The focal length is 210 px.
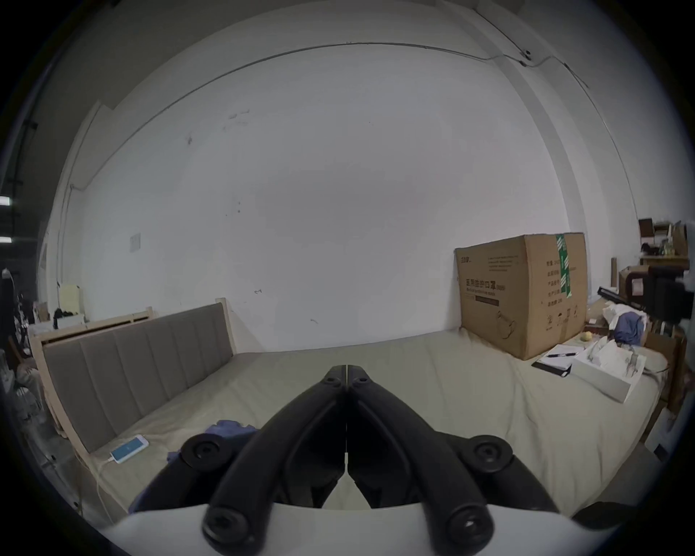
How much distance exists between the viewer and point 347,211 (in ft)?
3.91

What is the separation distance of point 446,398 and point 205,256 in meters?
1.58

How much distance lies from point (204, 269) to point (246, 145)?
0.95 m

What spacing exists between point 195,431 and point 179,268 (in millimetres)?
1275

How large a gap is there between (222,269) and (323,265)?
704 millimetres

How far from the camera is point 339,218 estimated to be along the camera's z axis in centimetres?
119.3

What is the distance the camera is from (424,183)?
46.35 inches

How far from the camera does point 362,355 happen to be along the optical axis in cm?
100.9

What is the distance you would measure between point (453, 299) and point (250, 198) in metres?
1.47

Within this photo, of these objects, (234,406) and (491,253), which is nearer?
(234,406)

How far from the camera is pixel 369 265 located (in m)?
1.20

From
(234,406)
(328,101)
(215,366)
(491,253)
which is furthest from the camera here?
(328,101)

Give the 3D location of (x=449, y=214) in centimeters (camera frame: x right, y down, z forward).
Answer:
(64.8, -41.7, 118.0)

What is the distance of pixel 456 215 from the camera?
117.9 centimetres

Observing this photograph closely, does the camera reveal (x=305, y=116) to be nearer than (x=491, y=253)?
No

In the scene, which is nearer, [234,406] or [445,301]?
[234,406]

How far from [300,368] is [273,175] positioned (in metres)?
1.18

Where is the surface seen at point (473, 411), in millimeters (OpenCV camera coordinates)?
(352, 373, 428)

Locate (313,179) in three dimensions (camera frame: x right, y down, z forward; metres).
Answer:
(-0.218, -0.626, 1.190)

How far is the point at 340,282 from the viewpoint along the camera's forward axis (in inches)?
47.27

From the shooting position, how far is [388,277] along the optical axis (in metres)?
1.20

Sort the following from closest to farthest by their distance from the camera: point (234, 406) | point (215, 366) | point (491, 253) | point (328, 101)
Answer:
point (234, 406) < point (491, 253) < point (215, 366) < point (328, 101)

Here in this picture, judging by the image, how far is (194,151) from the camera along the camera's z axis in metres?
1.20
